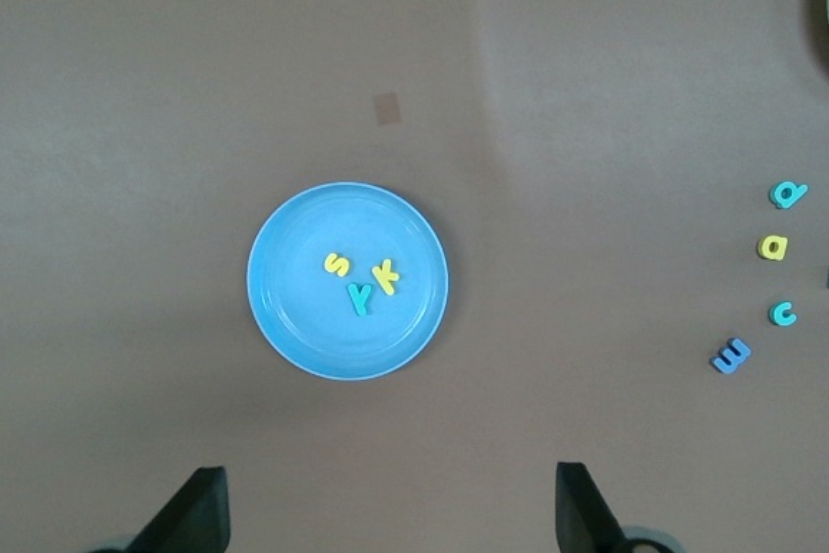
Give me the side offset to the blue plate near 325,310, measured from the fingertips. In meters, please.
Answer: 0.096m to the left
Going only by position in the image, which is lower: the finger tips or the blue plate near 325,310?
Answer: the finger tips
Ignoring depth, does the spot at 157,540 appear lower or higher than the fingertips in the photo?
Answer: lower
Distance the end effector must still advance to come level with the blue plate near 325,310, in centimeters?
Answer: roughly 40.2cm
